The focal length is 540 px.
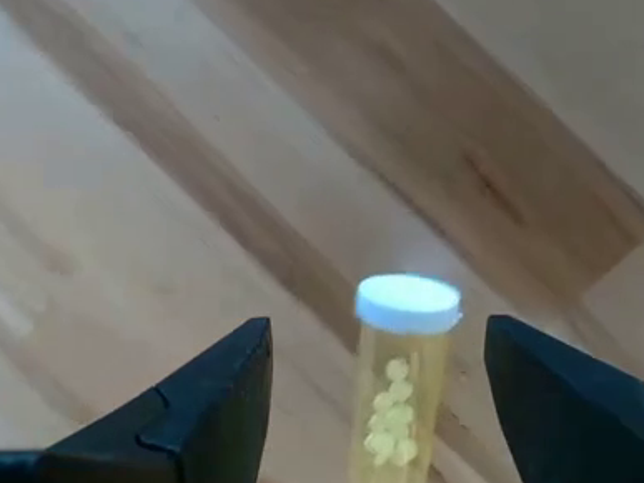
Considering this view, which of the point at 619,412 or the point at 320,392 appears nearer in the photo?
the point at 619,412

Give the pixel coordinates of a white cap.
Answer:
(408, 298)

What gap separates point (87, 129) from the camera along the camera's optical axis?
0.172 metres

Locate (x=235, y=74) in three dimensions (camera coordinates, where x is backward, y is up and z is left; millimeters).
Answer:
(-156, 48, 25)

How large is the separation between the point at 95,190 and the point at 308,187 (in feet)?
0.236

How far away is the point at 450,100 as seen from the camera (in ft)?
0.466

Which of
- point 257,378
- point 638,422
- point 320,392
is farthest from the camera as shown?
point 320,392

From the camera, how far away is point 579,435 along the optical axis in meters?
0.072

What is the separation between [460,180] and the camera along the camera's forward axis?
0.146 m

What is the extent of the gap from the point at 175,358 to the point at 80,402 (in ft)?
0.147

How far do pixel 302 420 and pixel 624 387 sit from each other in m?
0.118

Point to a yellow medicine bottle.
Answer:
(393, 412)

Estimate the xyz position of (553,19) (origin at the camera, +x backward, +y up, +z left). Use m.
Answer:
(-0.132, 0.055, -0.058)

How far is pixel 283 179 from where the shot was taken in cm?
15.9

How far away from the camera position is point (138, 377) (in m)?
0.186

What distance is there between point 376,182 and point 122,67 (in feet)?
0.279

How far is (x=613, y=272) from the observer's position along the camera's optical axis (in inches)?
5.52

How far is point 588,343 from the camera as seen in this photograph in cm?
14.6

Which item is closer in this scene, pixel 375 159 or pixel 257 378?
pixel 257 378
